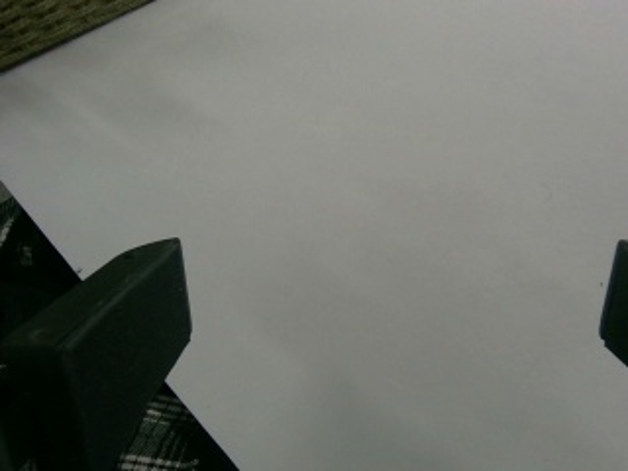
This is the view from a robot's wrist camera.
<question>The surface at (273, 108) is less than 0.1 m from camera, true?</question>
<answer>No.</answer>
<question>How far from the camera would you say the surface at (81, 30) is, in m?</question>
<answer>About 0.389 m.</answer>
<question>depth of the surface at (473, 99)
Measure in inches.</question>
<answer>11.0 in from the camera.</answer>
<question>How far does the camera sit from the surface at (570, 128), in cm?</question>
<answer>Roughly 25.2 cm from the viewpoint.</answer>
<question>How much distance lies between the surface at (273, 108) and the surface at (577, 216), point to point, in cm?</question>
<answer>I get 20.6 cm.</answer>
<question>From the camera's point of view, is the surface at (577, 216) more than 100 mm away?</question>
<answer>Yes.</answer>
